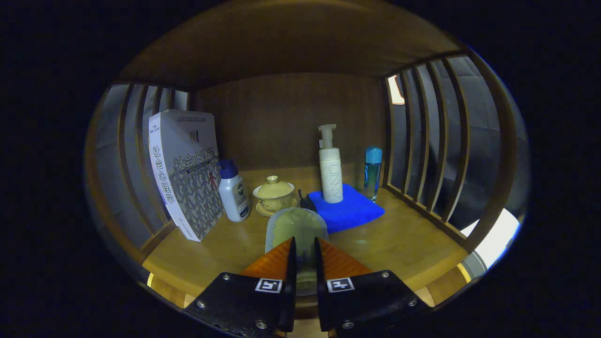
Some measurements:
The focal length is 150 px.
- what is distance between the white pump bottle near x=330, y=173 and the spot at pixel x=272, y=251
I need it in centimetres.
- Roughly 21.1 cm.
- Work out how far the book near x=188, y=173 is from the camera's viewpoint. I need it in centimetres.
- 19.8 cm or so.
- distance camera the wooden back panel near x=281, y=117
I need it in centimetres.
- About 32.9 cm.
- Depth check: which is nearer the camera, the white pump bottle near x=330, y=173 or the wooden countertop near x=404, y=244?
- The wooden countertop, by the look of it.
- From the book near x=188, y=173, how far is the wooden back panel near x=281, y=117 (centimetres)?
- ~24.2 cm
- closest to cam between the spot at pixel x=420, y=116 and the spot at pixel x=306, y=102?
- I'd say the spot at pixel x=420, y=116.
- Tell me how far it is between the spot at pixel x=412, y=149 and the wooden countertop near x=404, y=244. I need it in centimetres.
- Approximately 22.0 cm.
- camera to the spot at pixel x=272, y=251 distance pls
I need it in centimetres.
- Its depth is about 11.1 cm.
